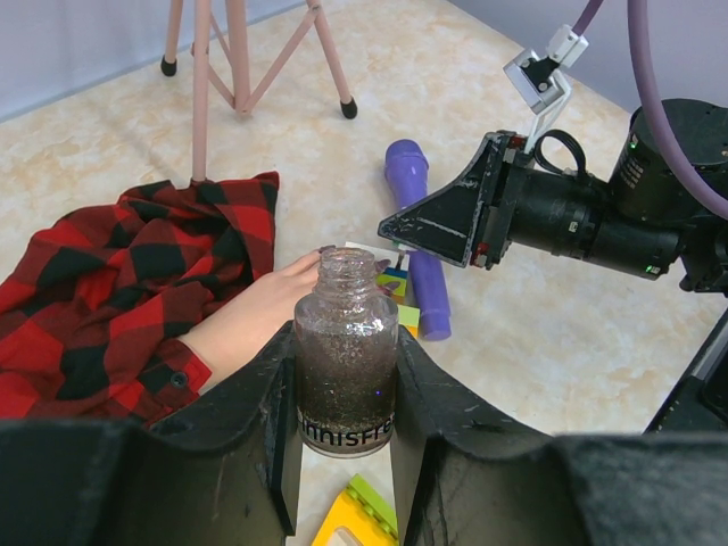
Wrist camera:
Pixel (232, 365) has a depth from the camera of 37.0 cm.
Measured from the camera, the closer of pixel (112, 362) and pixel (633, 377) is pixel (112, 362).
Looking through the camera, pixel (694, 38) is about 66.0 cm away.
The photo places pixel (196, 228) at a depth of 46.3 cm.
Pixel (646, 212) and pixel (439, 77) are 46.8 cm apart.
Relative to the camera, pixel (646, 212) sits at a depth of 30.4 cm.
